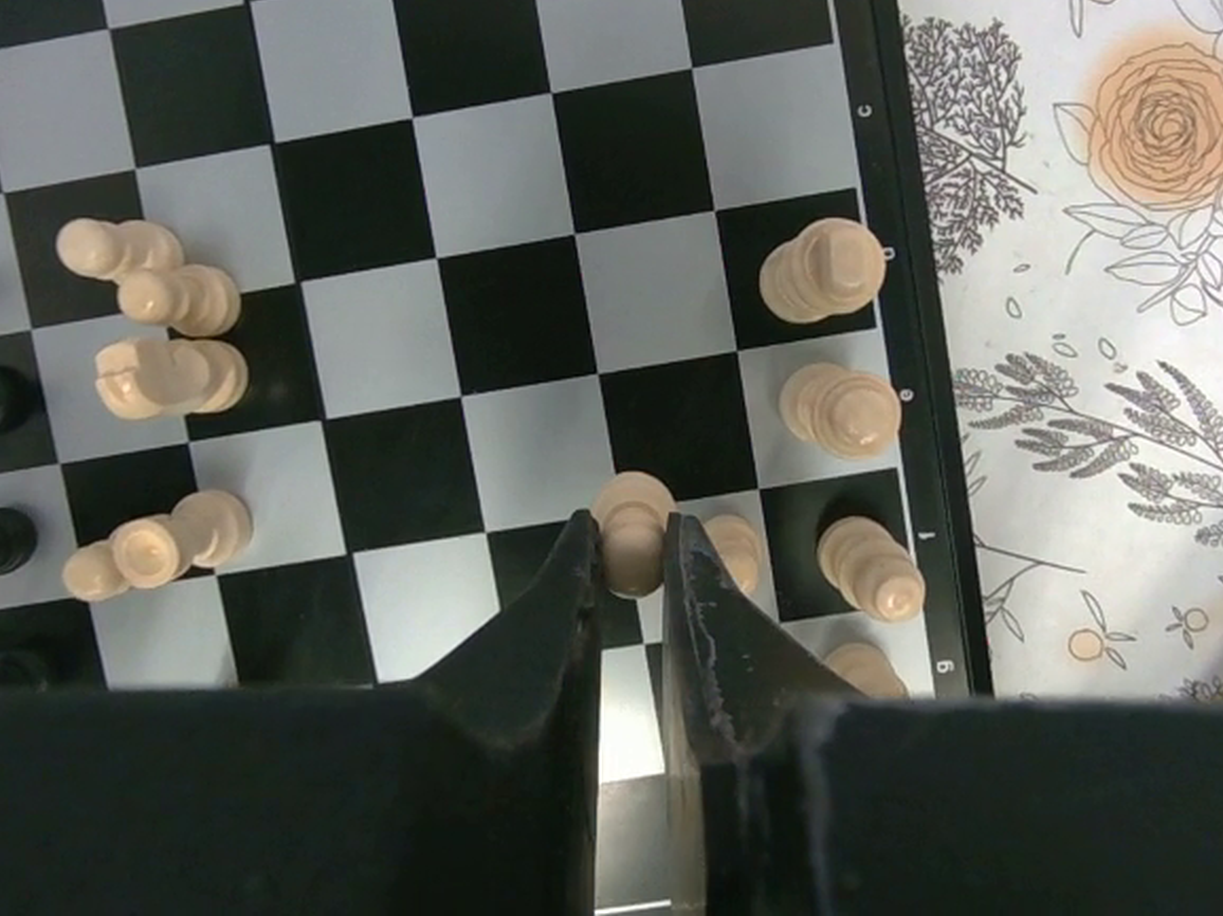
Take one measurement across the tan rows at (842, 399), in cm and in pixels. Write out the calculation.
True size ≈ 1.5 cm
Edge pixels: (828, 452), (851, 368)
Size in the image = √((851 - 828)² + (452 - 368)²) = 87 px
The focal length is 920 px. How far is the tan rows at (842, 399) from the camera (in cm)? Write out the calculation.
Distance = focal length × true size / size in the image = 920 × 1.5 / 87 = 15.9 cm
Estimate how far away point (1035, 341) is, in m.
0.22
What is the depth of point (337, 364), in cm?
20.8
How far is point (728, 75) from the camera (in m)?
0.20
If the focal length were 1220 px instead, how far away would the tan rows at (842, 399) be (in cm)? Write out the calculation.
Distance = focal length × true size / size in the image = 1220 × 1.5 / 87 = 21.0 cm
